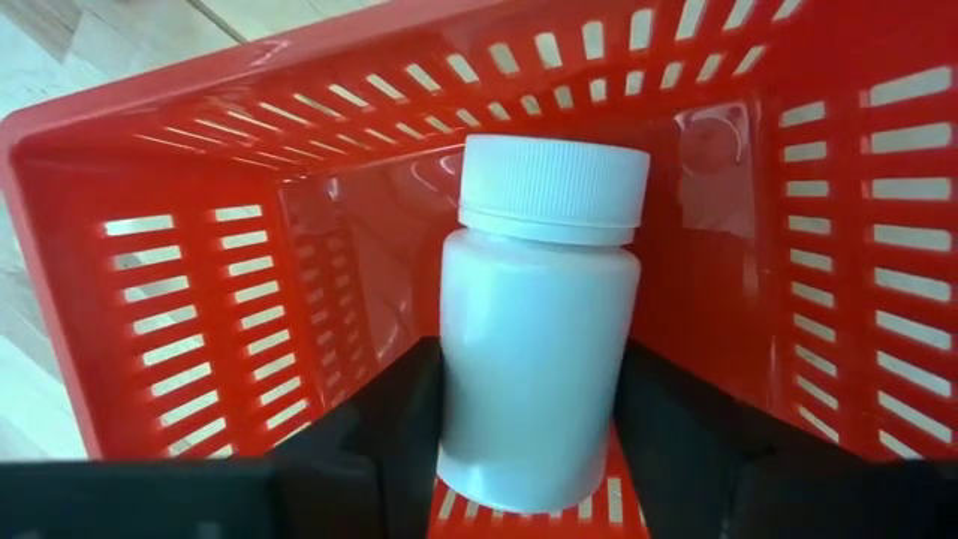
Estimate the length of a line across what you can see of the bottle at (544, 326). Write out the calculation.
Real size ≈ 3.4 cm
Edges: (441, 318), (627, 334)
Apparent size = sqrt((627 - 441)^2 + (334 - 318)^2) = 187 px
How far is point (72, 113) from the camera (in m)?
0.081
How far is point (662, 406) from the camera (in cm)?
7.8
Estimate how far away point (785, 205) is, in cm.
10.4
